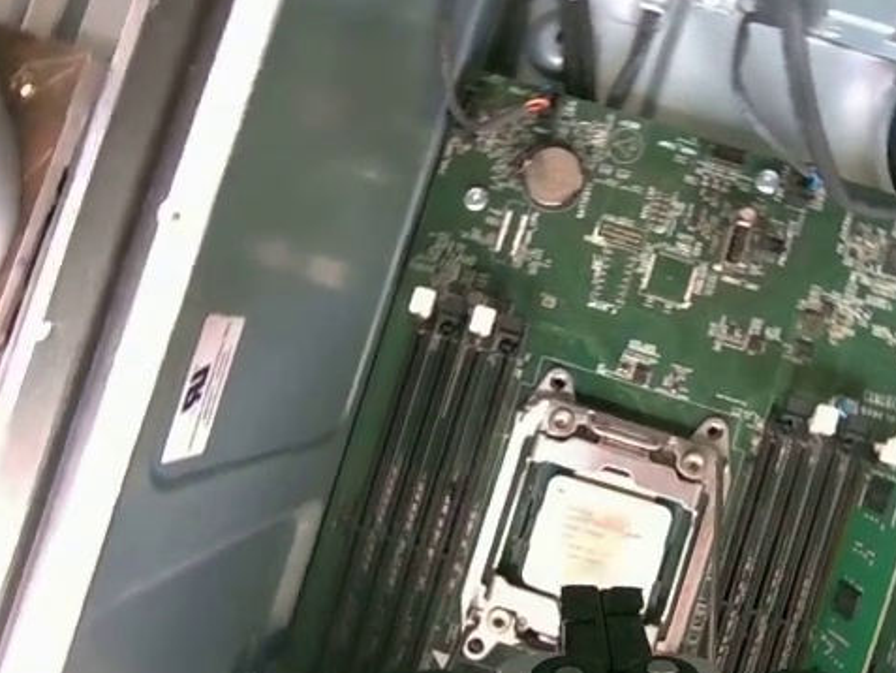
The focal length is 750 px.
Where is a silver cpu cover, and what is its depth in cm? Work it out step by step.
Position in the image: (602, 502)
Edges: (489, 506), (704, 569)
Size in the image = √((704 - 489)² + (569 - 506)²) = 224 px
Physical size ≈ 7.5 cm
Distance from the camera = focal length × physical size / size in the image = 750 × 7.5 / 224 = 25.1 cm
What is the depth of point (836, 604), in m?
0.24
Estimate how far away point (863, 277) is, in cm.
25.5
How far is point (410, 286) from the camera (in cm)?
25.8
